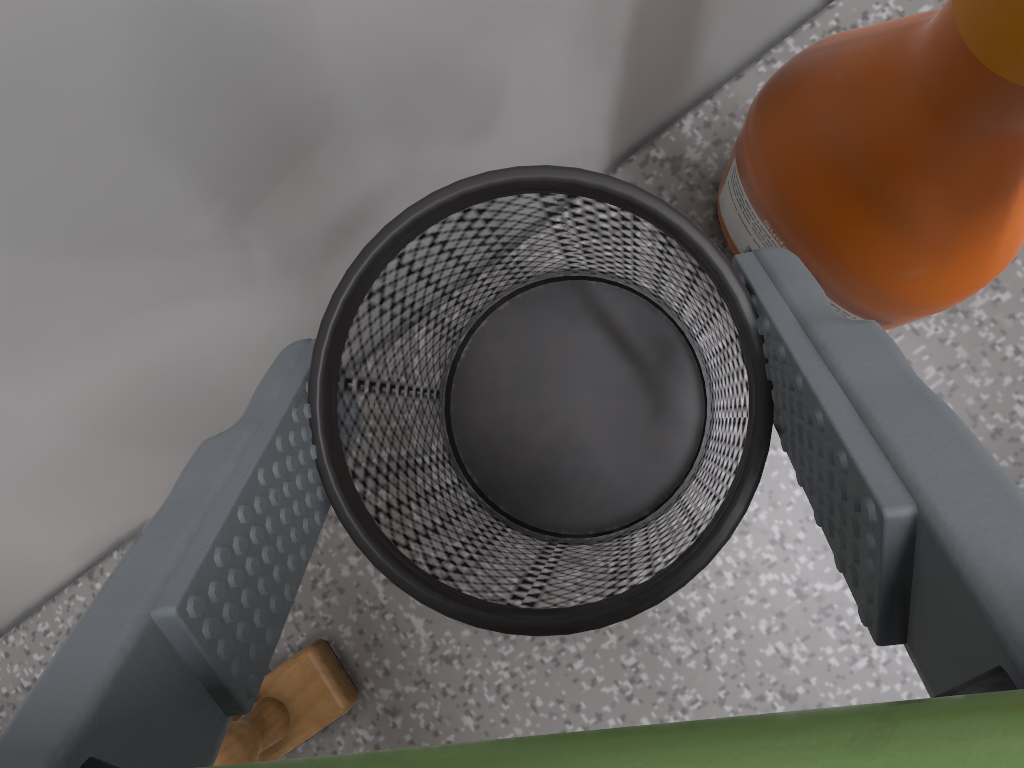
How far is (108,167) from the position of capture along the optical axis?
12.3cm

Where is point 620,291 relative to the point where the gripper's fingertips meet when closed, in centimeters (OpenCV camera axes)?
(2.9, -1.8, 6.8)

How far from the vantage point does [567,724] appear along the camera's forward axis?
0.905ft

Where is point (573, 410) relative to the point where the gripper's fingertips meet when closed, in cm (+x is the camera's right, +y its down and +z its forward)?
(1.4, 1.8, 6.9)

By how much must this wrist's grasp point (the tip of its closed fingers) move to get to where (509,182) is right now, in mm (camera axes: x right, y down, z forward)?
(-5, -25, -22)

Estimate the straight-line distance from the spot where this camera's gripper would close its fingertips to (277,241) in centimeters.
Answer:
7.7

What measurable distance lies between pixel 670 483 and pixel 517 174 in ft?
0.386

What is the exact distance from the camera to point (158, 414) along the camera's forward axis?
0.738 ft

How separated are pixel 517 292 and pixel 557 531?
74 mm

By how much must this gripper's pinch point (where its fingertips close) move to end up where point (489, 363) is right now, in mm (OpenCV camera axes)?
(-11, 4, 74)

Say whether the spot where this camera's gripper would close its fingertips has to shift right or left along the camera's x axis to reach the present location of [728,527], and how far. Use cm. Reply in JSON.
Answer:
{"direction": "right", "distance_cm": 3.1}

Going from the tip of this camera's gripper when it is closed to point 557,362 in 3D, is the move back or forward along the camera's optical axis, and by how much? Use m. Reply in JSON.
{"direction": "forward", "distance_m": 0.070}

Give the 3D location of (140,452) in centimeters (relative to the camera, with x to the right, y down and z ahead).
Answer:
(-12.9, 2.4, 24.3)

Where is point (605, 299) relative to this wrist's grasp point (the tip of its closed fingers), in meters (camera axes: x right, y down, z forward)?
(0.024, -0.016, 0.069)

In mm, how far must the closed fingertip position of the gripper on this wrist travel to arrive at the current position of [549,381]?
72

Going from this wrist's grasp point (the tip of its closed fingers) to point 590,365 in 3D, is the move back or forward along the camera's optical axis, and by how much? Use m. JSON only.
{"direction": "forward", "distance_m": 0.069}

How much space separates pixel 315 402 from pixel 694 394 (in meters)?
0.121

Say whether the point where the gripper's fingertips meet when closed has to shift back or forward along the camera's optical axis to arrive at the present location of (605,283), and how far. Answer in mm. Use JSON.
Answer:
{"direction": "forward", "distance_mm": 69}

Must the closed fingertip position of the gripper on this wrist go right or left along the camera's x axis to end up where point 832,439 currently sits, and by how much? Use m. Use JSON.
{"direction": "right", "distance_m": 0.035}

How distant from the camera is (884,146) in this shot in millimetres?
147
